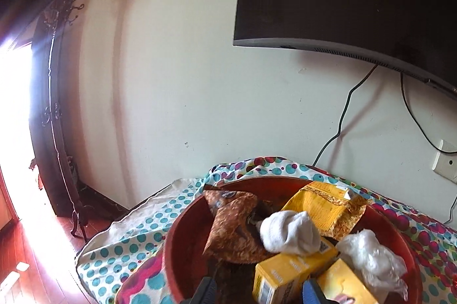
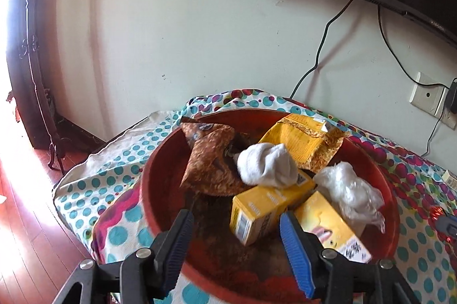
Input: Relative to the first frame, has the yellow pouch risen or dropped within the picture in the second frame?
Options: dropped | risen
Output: risen
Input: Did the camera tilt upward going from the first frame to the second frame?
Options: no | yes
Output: no
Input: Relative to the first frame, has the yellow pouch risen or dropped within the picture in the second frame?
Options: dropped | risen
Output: risen
